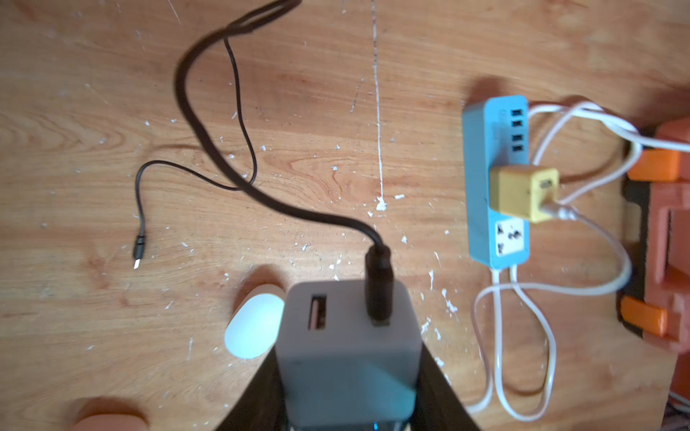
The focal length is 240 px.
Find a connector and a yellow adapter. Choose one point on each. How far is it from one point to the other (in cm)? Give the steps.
Connector: at (140, 243), depth ≈ 19.8 cm
Yellow adapter: at (523, 186), depth ≈ 19.8 cm
Difference across the image ≈ 31.7 cm
Depth difference = 19.8 − 19.8 = 0.0 cm
Total distance = √(difference across the image² + depth difference²) = √(31.7² + 0.0²) = 31.7 cm
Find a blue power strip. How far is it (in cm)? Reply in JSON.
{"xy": [494, 120], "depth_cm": 22.6}
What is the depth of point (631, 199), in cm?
31.2
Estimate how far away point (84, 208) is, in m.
0.19
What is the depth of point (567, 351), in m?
0.33
